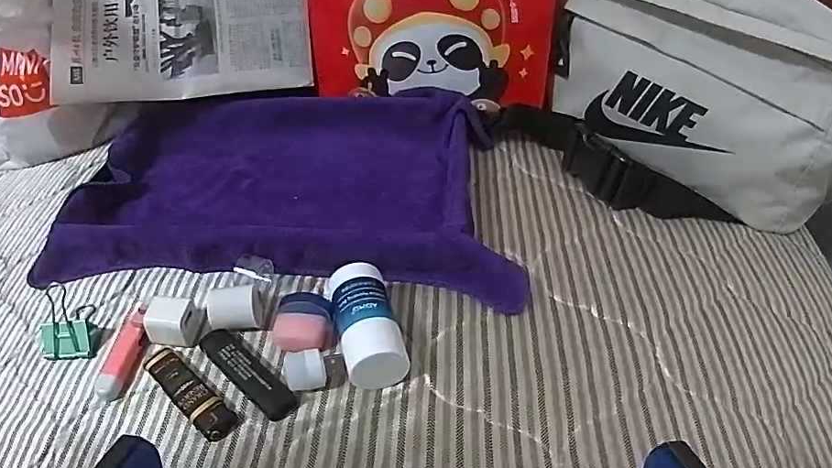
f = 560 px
(1) Do you know how wide the white bottle is?
Options: 9 mm | 34 mm | 18 mm | 5 mm
Solution: 34 mm
(2) How long is the white bottle in reality?
Options: 81 mm | 46 mm | 15 mm | 27 mm
Solution: 81 mm
(3) Give me the depth of the white bottle.
Options: 312 mm | 171 mm
Solution: 312 mm
(4) As seen in the photo, which lies farther from the camera: the newspaper or the small white roll at column 235, row 308?
Options: the small white roll | the newspaper
Solution: the newspaper
